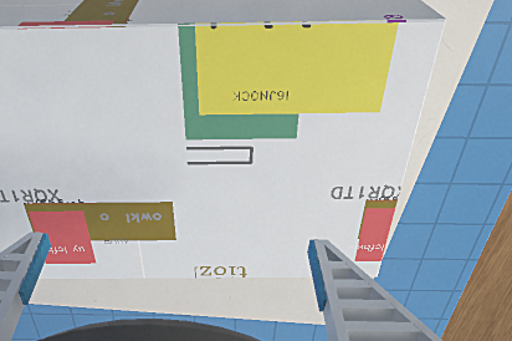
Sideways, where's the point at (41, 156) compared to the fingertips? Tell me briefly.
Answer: My estimate is 63 millimetres to the left.
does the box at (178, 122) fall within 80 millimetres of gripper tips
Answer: yes
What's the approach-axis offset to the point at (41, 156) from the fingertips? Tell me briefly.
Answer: I'd say 53 millimetres.
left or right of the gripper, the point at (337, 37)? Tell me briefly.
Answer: Right, judging by the image.
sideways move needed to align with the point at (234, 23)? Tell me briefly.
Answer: I'd say 19 millimetres to the right.
